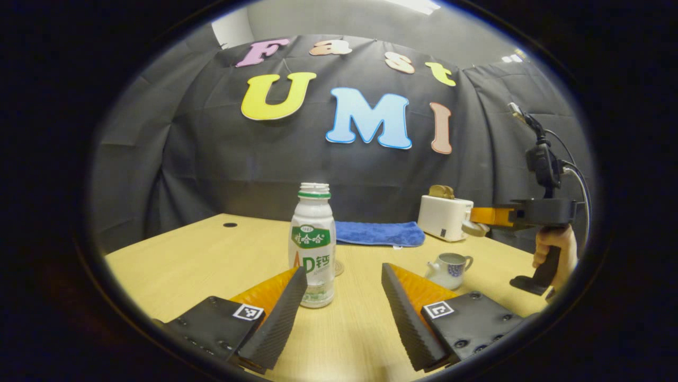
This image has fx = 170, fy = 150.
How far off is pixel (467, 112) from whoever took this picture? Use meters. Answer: about 0.658 meters
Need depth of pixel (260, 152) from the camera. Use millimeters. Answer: about 634 millimeters
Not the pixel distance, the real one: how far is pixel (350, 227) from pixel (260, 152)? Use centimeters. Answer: about 49.7 centimeters
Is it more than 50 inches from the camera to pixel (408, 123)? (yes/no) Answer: no
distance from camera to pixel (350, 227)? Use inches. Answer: about 22.3 inches
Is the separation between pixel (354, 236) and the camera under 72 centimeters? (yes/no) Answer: yes
